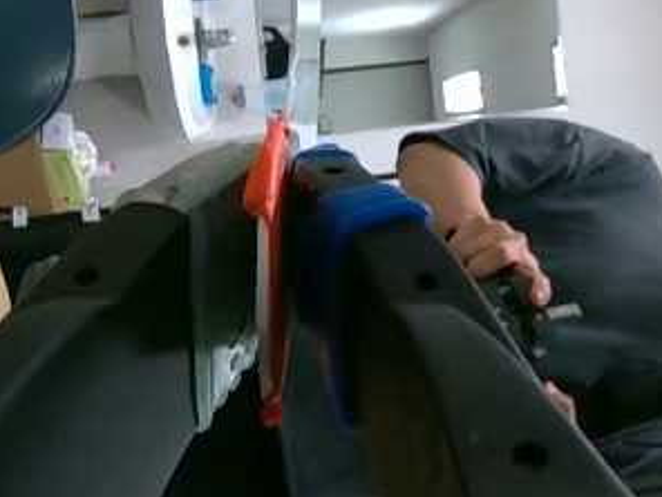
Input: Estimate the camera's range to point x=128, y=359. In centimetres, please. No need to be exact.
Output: Estimated at 9 centimeters.
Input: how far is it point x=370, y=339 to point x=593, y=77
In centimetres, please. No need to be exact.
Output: About 275 centimeters, straight-line.
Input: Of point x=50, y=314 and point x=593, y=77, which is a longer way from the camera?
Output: Point x=593, y=77, by depth.
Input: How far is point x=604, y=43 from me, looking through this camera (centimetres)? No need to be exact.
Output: Maybe 266 centimeters.
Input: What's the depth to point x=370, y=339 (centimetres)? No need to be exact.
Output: Maybe 9 centimeters.
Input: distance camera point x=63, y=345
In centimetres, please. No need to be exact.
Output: Somewhere near 8 centimeters.
